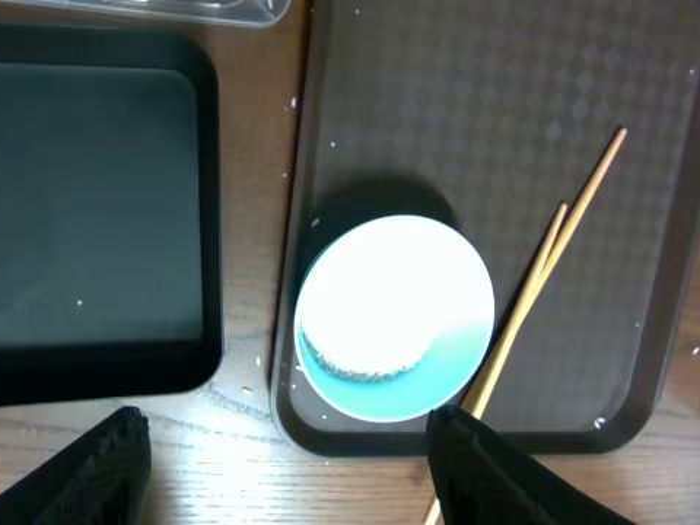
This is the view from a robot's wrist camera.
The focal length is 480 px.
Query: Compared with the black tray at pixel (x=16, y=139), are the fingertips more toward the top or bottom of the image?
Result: Bottom
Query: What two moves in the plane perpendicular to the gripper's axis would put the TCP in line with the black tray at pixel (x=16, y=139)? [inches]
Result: Left 5.7 in, up 0.8 in
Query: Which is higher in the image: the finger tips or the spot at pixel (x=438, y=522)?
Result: The finger tips
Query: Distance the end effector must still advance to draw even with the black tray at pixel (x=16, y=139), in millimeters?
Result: ~189 mm
